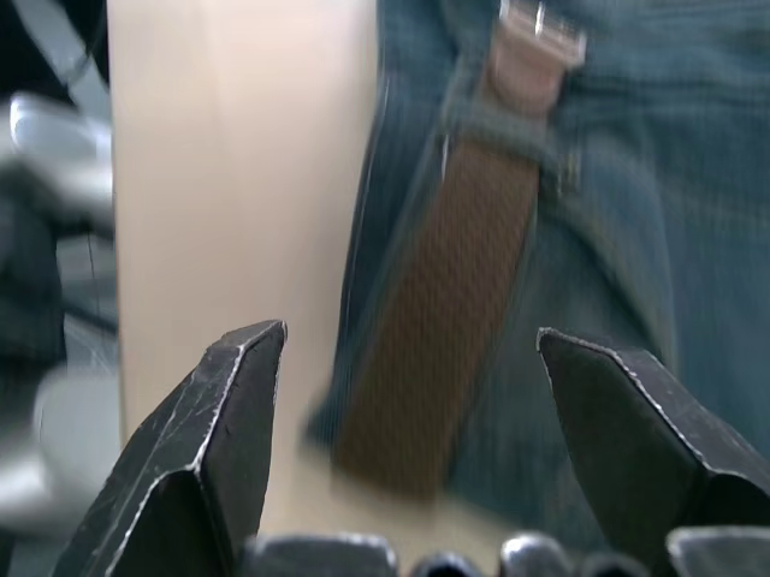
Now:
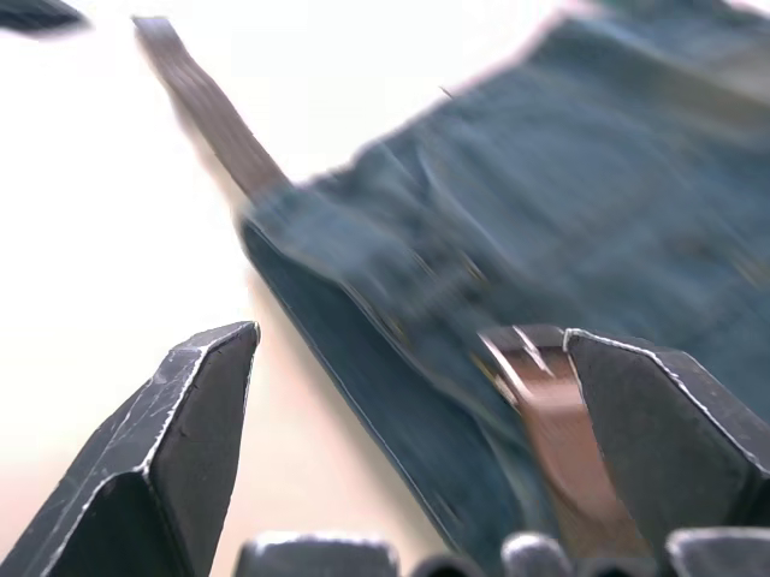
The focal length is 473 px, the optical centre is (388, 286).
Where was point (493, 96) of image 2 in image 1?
out of view
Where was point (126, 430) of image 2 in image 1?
on the gripper
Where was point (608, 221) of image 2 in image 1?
out of view
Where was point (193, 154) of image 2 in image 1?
out of view
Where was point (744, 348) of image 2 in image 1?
out of view
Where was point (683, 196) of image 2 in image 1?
out of view
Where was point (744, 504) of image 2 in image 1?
on the gripper
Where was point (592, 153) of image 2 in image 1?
out of view
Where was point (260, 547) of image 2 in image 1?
on the gripper
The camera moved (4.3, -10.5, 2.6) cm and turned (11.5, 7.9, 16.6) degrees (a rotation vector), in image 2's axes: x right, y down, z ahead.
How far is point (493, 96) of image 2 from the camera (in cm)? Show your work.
Same point in image 1: out of view, so can't triangulate
Depth: about 34.2 cm
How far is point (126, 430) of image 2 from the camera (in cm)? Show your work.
Same point in image 1: it moves with the camera, so can't triangulate
Depth: about 6.2 cm
